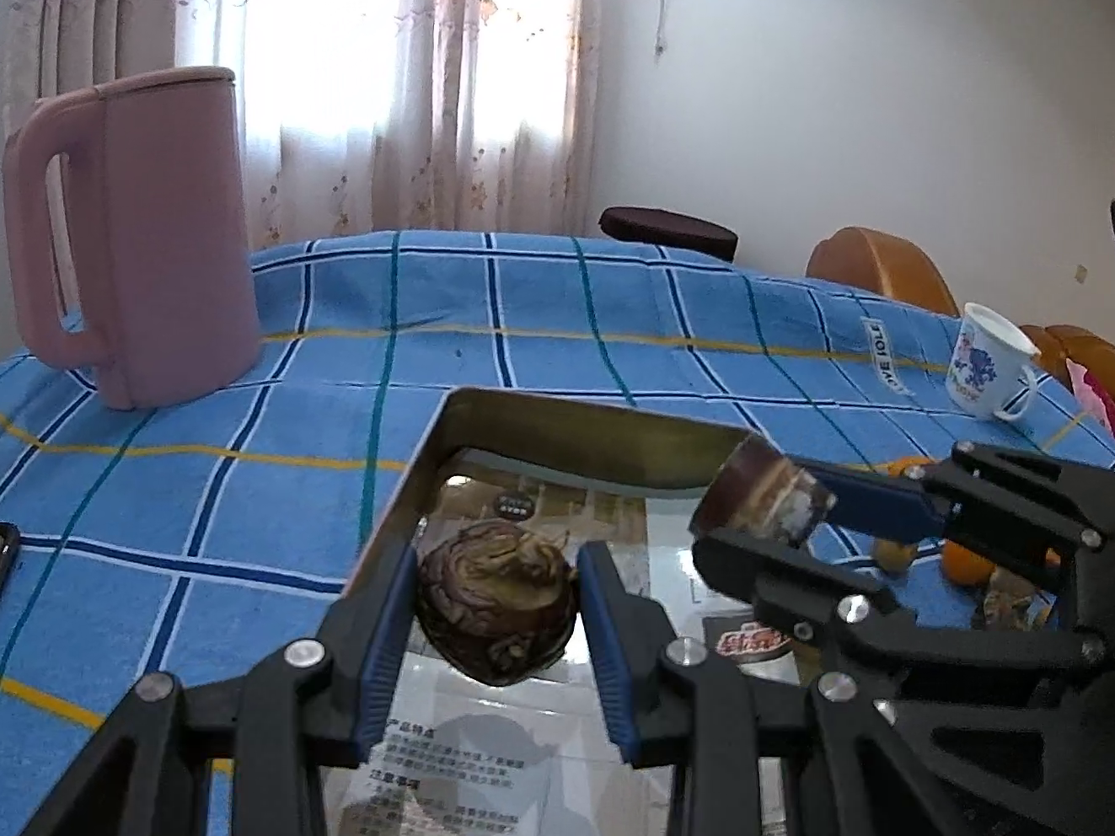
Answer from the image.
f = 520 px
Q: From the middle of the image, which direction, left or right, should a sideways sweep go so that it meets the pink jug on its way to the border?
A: left
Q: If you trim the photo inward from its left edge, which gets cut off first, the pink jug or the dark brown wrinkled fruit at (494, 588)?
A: the pink jug
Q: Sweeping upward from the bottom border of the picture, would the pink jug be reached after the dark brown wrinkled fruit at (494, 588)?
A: yes
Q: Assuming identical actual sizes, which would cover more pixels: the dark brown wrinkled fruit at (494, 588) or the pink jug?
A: the dark brown wrinkled fruit
